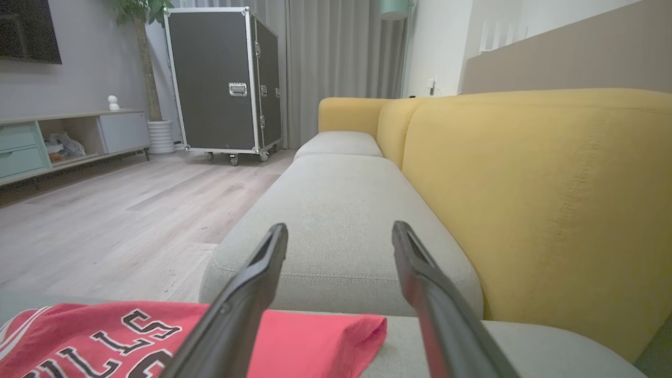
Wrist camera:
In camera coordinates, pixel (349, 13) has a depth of 291.8 centimeters.
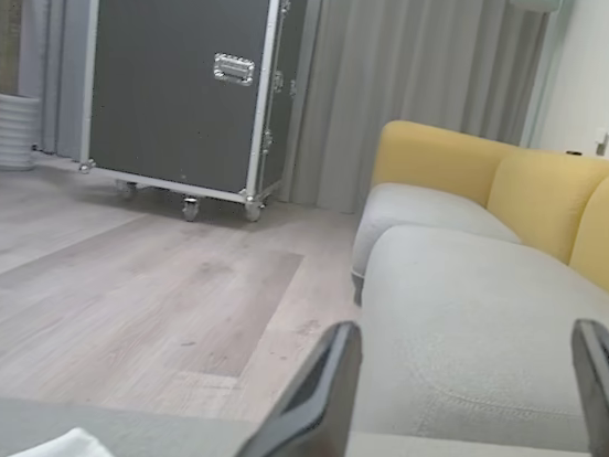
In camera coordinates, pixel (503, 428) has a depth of 56.8 centimeters.
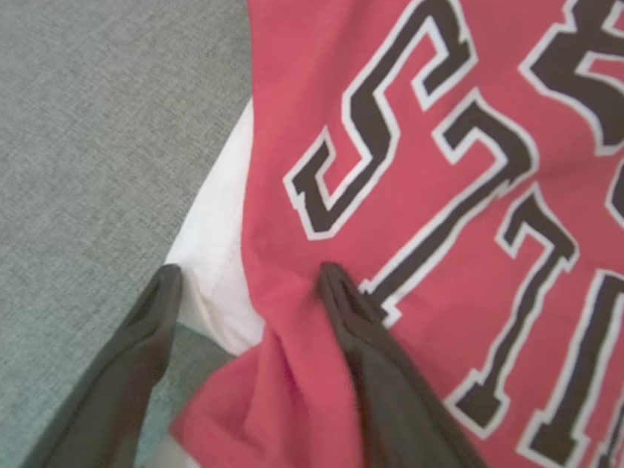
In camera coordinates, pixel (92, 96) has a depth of 11.6 centimeters.
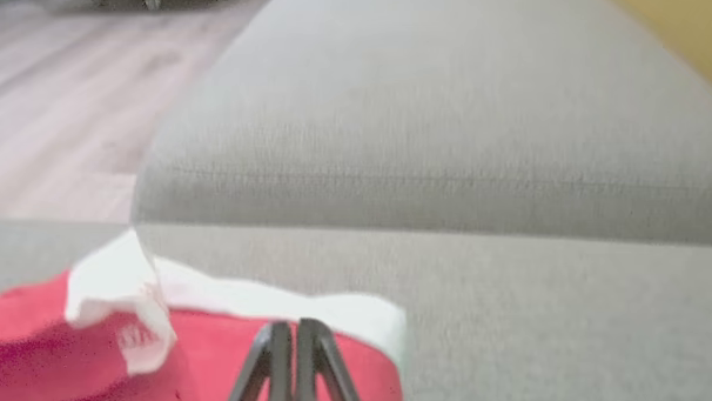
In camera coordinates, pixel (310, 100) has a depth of 54.5 centimeters.
